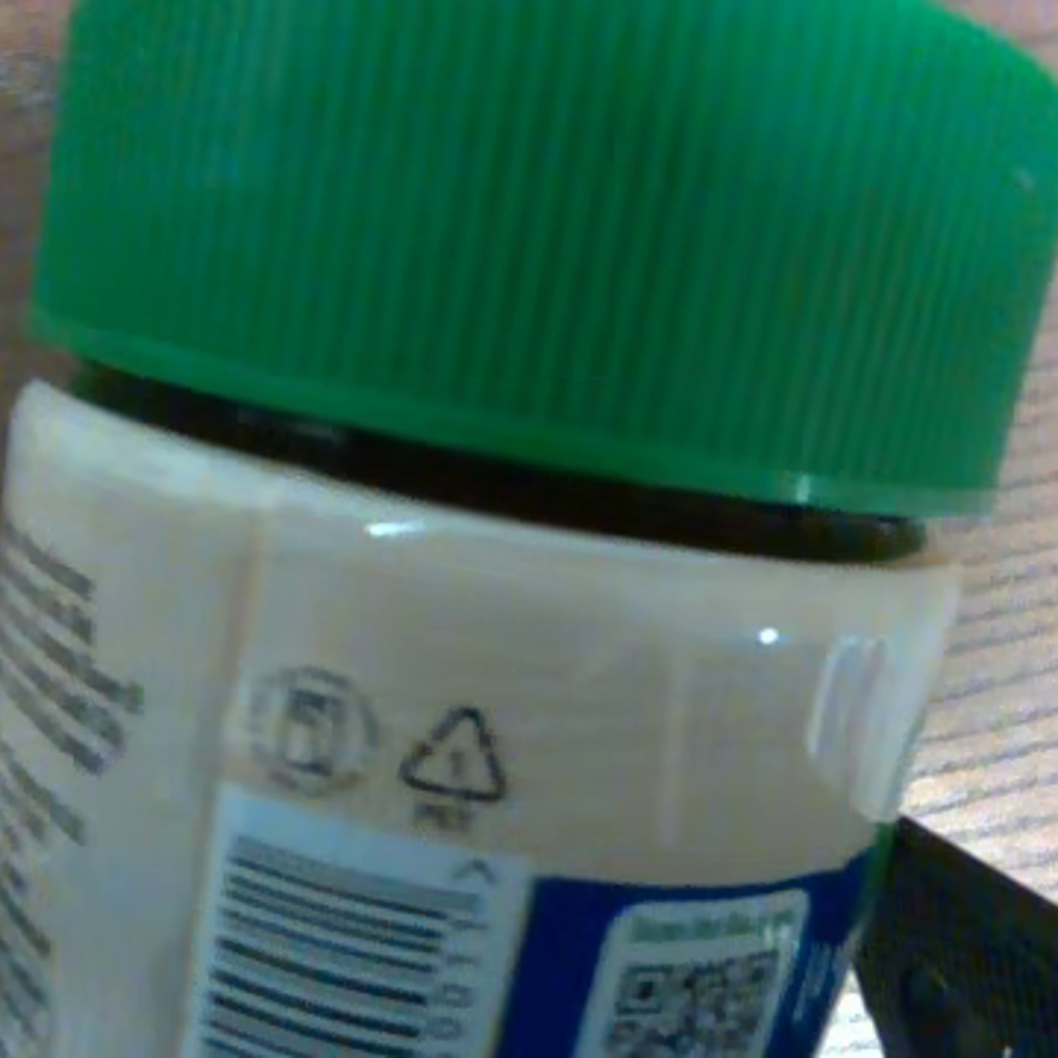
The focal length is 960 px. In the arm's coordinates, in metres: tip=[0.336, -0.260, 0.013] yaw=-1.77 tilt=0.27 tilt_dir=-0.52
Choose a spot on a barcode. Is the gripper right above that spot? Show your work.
Barcode: at (342, 941)
Spot straight below the gripper: (412, 773)
Gap right in the picture ≈ -0.008 m
Gap up in the picture ≈ 0.017 m (as if seen from straight overhead; perspective puts the point's pixel below the landing spot)
Picture right, in the arm's axes = (cos(yaw), sin(yaw)) = (cos(-1.77), sin(-1.77)) = (-0.198, -0.980)
Picture up, in the arm's axes = (-sin(yaw), cos(yaw)) = (0.980, -0.198)
Move = gap right × picture right + gap up × picture up = -0.008 × (-0.198, -0.980) + 0.017 × (0.980, -0.198) = (0.018, 0.004) m
Target = tip + move = (0.336, -0.260) + (0.018, 0.004) = (0.354, -0.256) m
Distance to move = √(0.018² + 0.004²) = 0.018 m
Lined up (within 0.02 m)? 0.018 < 0.02, so yes
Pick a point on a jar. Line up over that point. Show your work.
Jar: at (456, 739)
Spot straight below the gripper: (412, 773)
Gap right in the picture ≈ -0.002 m
Gap up in the picture ≈ 0.029 m
Picture right, in the arm's axes = (cos(yaw), sin(yaw)) = (cos(-1.77), sin(-1.77)) = (-0.198, -0.980)
Picture up, in the arm's axes = (-sin(yaw), cos(yaw)) = (0.980, -0.198)
Move = gap right × picture right + gap up × picture up = -0.002 × (-0.198, -0.980) + 0.029 × (0.980, -0.198) = (0.029, -0.004) m
Target = tip + move = (0.336, -0.260) + (0.029, -0.004) = (0.365, -0.264) m
Distance to move = √(0.029² + (-0.004)²) = 0.029 m
Lined up already (within 0.02 m)? 0.029 ≥ 0.02, so no
